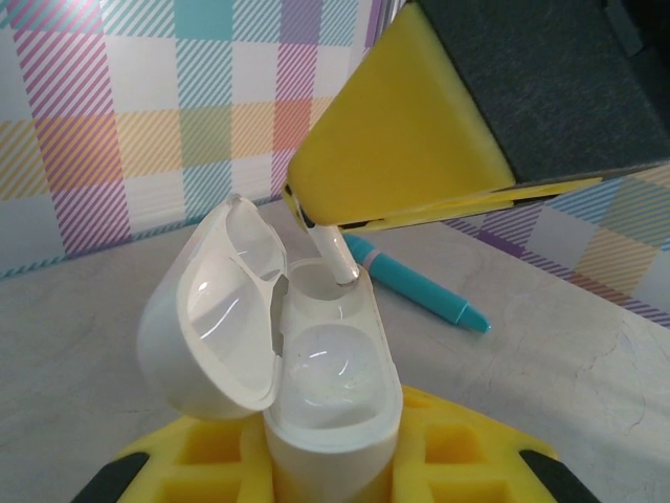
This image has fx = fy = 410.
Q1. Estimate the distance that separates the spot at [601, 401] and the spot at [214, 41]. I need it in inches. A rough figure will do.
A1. 25in

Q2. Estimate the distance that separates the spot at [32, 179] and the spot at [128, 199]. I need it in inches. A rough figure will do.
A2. 5in

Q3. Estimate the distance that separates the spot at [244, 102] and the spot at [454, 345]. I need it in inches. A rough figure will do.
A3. 19in

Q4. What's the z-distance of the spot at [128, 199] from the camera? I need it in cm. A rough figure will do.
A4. 57cm

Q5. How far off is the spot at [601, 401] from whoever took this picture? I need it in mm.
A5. 432mm

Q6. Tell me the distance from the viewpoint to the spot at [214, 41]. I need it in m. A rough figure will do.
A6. 0.56m

